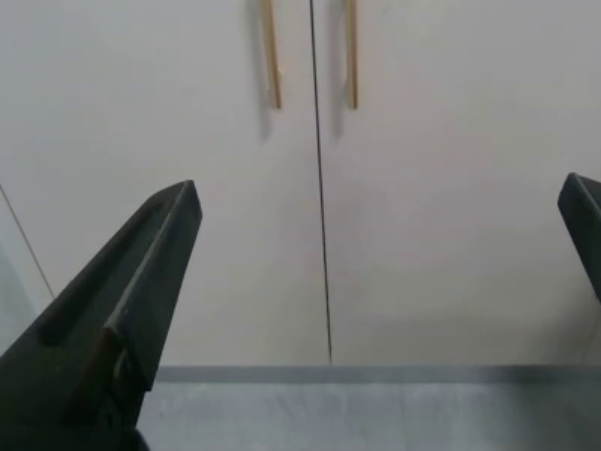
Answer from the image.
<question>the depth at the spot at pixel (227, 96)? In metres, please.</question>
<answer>Approximately 0.536 metres.</answer>
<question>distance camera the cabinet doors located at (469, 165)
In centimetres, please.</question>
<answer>Approximately 56.0 centimetres.</answer>
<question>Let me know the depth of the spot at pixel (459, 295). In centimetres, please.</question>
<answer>Approximately 67.9 centimetres.</answer>
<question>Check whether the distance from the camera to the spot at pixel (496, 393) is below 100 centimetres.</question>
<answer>Yes.</answer>
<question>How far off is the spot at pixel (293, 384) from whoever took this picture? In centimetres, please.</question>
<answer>Approximately 87.6 centimetres.</answer>
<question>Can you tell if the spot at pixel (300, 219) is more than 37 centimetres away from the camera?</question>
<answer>Yes.</answer>
